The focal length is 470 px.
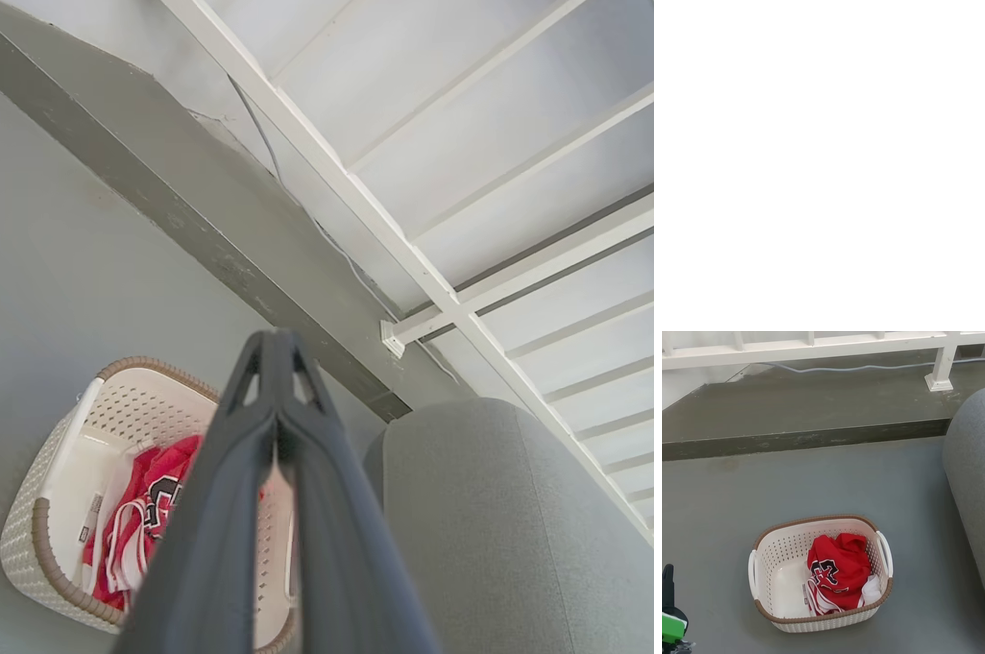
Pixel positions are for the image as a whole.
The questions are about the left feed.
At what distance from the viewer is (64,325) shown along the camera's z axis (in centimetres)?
55.0

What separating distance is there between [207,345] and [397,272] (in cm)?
64.3

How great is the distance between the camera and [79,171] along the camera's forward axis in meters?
0.68

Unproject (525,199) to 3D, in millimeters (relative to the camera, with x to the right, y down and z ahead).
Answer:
(454, -296, 1146)

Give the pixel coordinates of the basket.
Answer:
(65, 487)

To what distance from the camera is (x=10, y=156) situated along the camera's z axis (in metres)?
0.58

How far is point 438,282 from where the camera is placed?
3.286 feet

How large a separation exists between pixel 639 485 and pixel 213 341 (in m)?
1.35

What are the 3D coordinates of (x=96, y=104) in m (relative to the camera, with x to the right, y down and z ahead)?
(-0.349, -0.341, 0.664)

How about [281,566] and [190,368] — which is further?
[190,368]

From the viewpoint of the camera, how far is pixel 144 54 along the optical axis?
79.2 cm

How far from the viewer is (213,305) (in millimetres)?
797

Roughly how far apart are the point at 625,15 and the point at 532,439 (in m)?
0.78

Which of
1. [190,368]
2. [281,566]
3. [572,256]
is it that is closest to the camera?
[281,566]

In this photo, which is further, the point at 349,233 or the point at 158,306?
the point at 349,233

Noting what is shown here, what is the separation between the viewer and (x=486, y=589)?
57.8 cm

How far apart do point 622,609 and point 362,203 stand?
2.284ft

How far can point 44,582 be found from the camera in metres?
0.31
